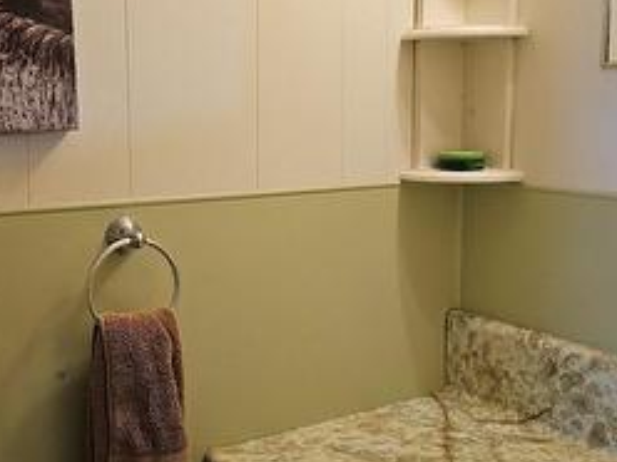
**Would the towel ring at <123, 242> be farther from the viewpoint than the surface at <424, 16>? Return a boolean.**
false

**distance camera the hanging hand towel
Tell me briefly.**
The camera is 1.57m from the hanging hand towel.

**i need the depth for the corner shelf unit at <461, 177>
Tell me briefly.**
It's 1.82m away.

